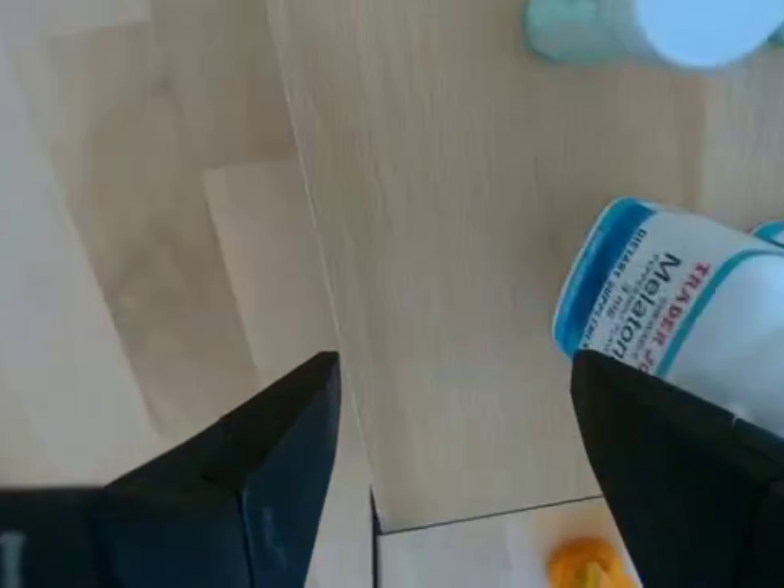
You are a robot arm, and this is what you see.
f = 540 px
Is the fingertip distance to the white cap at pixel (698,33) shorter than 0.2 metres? yes
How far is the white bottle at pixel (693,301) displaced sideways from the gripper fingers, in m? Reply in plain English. Measured left/right from the fingertips, the white bottle at pixel (693,301) sits 0.053 metres right.
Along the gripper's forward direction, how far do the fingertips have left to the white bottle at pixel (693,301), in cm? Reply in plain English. Depth-wise, along the approach, the white bottle at pixel (693,301) lies in front of the fingers by 1.2 centimetres.
